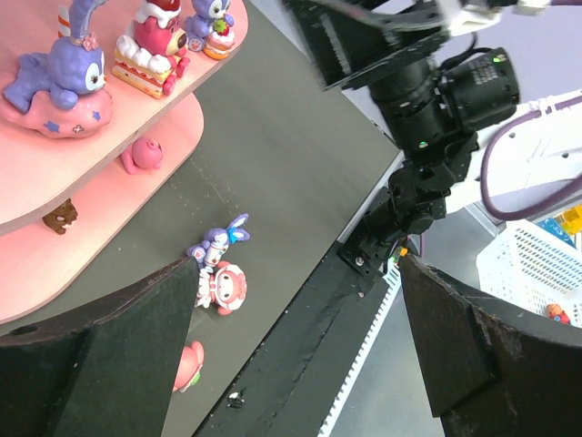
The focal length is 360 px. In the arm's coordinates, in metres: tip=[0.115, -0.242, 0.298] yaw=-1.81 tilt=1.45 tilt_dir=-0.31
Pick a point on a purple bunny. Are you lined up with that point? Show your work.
Purple bunny: pixel (220, 241)
Going straight down, the gripper lands at: (167, 369)
Offset right in the image ~ 0.026 m
Offset up in the image ~ 0.134 m
Image right, in the arm's axes = (cos(yaw), sin(yaw)) = (cos(-1.81), sin(-1.81)) = (-0.237, -0.972)
Image up, in the arm's axes = (-sin(yaw), cos(yaw)) = (0.972, -0.237)
Move = offset right * image right + offset up * image up = 0.026 * (-0.237, -0.972) + 0.134 * (0.972, -0.237) = (0.124, -0.057) m
New position = tip + move = (0.115, -0.242) + (0.124, -0.057) = (0.239, -0.299) m
Length of the move = sqrt(0.124**2 + (-0.057)**2) = 0.136 m
Lined up (within 0.02 m)? 0.136 >= 0.02, so no
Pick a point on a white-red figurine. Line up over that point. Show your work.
White-red figurine: pixel (223, 287)
Going straight down, the gripper lands at: (167, 369)
Offset right in the image ~ 0.038 m
Offset up in the image ~ 0.084 m
Image right, in the arm's axes = (cos(yaw), sin(yaw)) = (cos(-1.81), sin(-1.81)) = (-0.237, -0.972)
Image up, in the arm's axes = (-sin(yaw), cos(yaw)) = (0.972, -0.237)
Move = offset right * image right + offset up * image up = 0.038 * (-0.237, -0.972) + 0.084 * (0.972, -0.237) = (0.073, -0.057) m
New position = tip + move = (0.115, -0.242) + (0.073, -0.057) = (0.188, -0.299) m
Length of the move = sqrt(0.073**2 + (-0.057)**2) = 0.093 m
Already lined up (within 0.02 m)? 0.093 >= 0.02, so no
